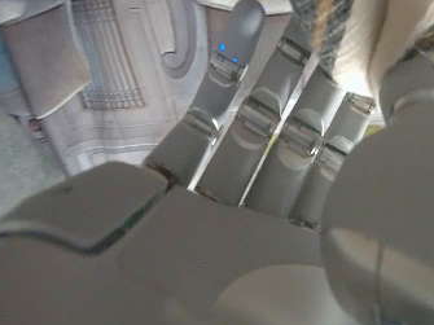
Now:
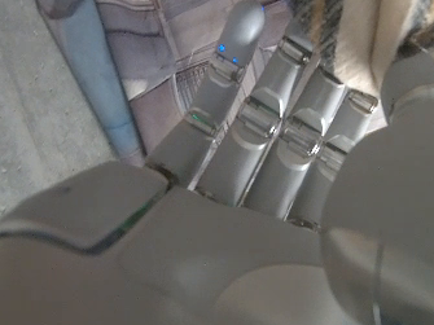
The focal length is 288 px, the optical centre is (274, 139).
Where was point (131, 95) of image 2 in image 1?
[0, 18]
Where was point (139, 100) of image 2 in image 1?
[13, 27]
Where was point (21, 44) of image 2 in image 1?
out of view
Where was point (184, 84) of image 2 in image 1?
[82, 18]
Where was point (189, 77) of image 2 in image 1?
[88, 10]
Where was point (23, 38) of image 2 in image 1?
out of view
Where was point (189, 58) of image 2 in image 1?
out of view
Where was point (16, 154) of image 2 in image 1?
out of view
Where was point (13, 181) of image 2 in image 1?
out of view
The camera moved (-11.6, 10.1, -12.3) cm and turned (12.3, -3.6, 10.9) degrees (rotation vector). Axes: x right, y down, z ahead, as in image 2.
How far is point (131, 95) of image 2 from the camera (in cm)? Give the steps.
In image 1: (0, 18)
Lens distortion: small, but non-square pixels can throw off triangulation
Estimated depth ~ 64.7 cm
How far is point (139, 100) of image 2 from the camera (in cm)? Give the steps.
In image 1: (13, 27)
Lens distortion: small, but non-square pixels can throw off triangulation
Estimated depth ~ 65.4 cm
